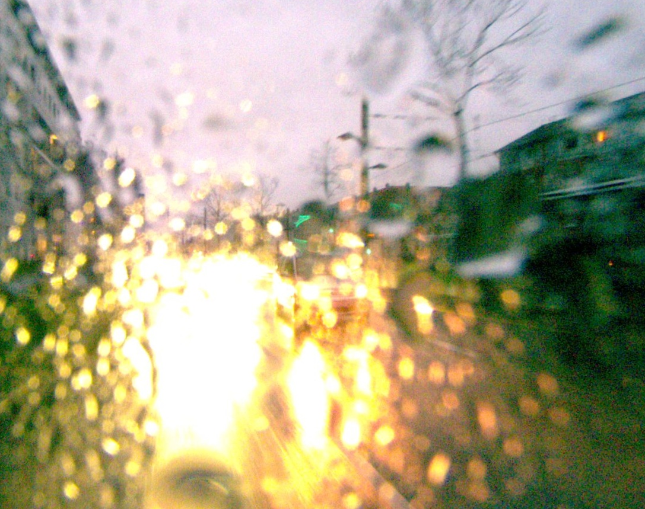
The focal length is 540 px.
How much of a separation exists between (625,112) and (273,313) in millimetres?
53103

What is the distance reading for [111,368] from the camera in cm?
767

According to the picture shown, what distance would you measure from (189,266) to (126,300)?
148 inches

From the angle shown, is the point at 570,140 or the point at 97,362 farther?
the point at 570,140

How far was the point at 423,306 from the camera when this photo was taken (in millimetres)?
16002

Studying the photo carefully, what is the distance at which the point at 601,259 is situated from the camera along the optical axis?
38.8 feet

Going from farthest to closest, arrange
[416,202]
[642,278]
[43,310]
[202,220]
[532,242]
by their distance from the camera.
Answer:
[202,220], [416,202], [532,242], [43,310], [642,278]

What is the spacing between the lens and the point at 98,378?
23.1ft

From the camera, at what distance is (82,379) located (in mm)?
6922

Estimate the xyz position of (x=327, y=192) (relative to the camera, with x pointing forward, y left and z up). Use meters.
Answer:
(28.55, 0.11, 3.12)

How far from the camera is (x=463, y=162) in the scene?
56.5 feet

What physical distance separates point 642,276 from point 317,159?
1934cm

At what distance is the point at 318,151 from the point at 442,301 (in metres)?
14.3

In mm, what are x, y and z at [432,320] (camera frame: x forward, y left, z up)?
(13631, -2267, -1516)

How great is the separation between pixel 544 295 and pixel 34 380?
10849mm

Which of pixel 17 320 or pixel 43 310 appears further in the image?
pixel 43 310

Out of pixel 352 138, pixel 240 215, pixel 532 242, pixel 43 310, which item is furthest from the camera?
pixel 240 215

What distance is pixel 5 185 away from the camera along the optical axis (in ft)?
101

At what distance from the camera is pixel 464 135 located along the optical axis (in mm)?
17246

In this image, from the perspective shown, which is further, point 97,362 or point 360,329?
point 360,329

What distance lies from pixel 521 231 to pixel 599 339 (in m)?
4.82

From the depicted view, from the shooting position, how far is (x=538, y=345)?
34.5 feet

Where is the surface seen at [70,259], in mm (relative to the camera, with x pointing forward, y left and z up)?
(58991, 29715, -605)
